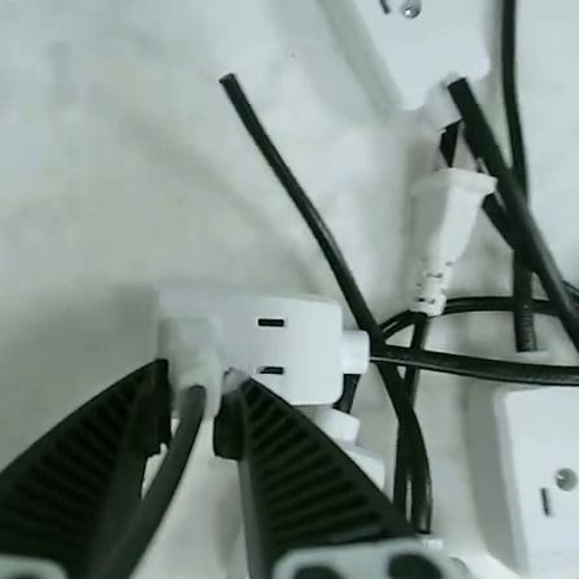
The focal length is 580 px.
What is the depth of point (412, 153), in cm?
17.2
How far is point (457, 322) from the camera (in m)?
0.167
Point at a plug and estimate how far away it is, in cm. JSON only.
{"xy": [540, 442], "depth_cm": 14.4}
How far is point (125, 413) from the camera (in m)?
0.116
